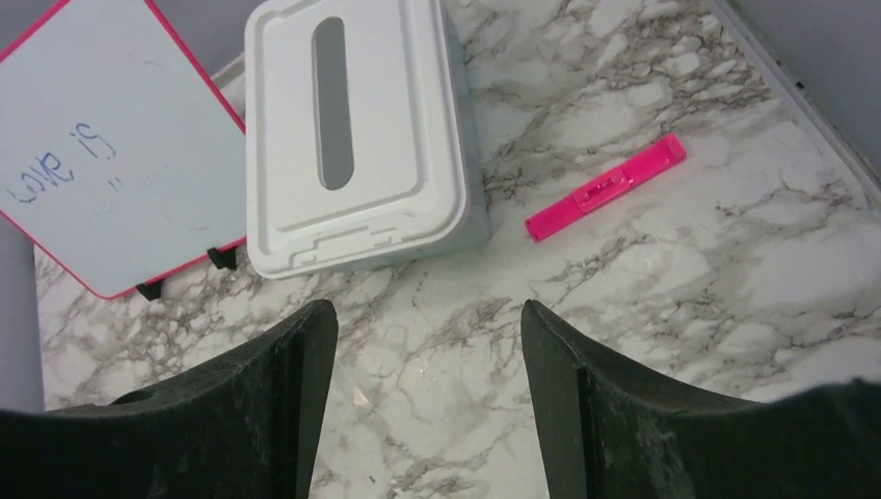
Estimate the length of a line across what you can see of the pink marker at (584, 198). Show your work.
Physical size ≈ 15.9 cm
Endpoints: (527, 231), (680, 144)
Size in the image = sqrt((680 - 527)^2 + (231 - 144)^2) = 176 px
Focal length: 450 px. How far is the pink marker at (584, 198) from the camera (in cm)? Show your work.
Depth = focal length * physical size / size in the image = 450 * 15.9 / 176 = 40.7 cm
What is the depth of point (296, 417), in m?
0.109
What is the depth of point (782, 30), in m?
0.389
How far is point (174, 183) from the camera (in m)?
0.547
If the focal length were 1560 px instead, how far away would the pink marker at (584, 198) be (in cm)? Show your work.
Depth = focal length * physical size / size in the image = 1560 * 15.9 / 176 = 140.9 cm
